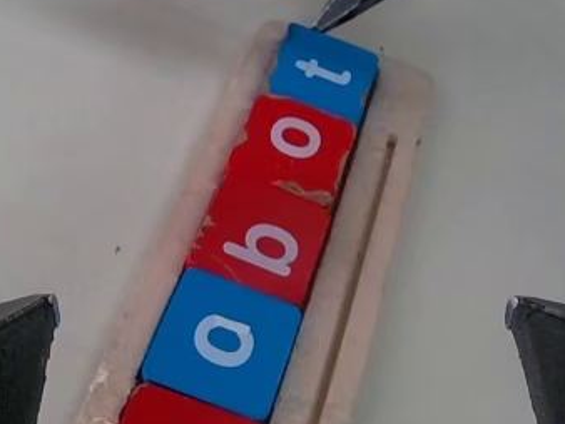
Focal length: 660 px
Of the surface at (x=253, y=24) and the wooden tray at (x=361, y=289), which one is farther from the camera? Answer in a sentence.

As for the wooden tray at (x=361, y=289) and the surface at (x=253, y=24), the farther away is the surface at (x=253, y=24).

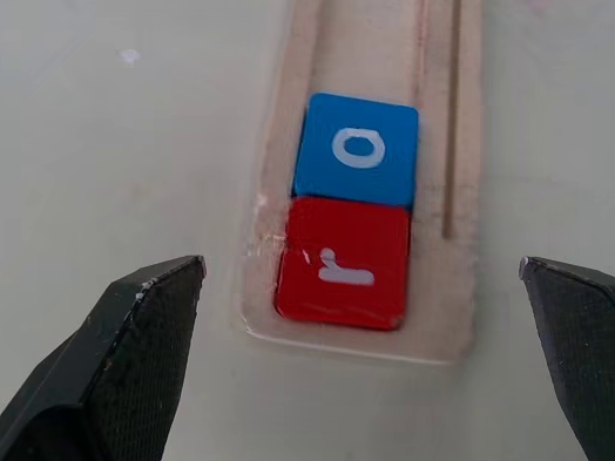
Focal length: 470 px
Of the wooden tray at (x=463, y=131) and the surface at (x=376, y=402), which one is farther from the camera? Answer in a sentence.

As for the surface at (x=376, y=402) and the wooden tray at (x=463, y=131), the farther away is the wooden tray at (x=463, y=131).

